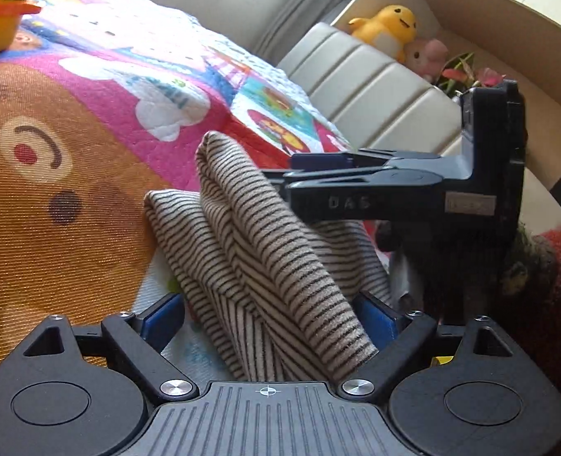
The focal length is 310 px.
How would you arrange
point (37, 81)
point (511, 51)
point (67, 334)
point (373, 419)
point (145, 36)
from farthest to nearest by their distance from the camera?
1. point (511, 51)
2. point (145, 36)
3. point (37, 81)
4. point (67, 334)
5. point (373, 419)

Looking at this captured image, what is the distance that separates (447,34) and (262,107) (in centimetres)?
171.3

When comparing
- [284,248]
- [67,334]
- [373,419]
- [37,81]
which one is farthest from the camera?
[37,81]

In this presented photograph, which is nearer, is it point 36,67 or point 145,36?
point 36,67

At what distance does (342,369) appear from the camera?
107 millimetres

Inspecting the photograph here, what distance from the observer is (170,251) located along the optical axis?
168 mm

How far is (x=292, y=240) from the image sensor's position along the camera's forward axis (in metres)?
0.134

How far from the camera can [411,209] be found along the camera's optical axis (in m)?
0.154

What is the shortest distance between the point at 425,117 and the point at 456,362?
37.16 inches

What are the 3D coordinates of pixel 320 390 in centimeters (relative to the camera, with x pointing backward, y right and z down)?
(-6.4, 0.9, 3.7)

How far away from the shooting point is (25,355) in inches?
2.46

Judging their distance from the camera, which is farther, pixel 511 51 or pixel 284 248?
pixel 511 51

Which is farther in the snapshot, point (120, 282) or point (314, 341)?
point (120, 282)

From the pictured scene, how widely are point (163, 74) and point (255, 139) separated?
13.4 cm

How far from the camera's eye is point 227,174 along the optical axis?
15.3 centimetres

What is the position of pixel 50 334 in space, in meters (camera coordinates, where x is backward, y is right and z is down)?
(-0.076, -0.073, 0.034)

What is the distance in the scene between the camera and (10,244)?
0.340 ft

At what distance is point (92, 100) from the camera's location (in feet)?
0.633

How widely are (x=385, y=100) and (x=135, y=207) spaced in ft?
3.236

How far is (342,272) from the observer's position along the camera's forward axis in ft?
0.509

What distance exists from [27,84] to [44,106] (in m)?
0.031

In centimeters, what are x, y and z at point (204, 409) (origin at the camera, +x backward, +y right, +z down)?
(-5.5, -1.5, 3.8)

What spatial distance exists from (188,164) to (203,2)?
2101 millimetres
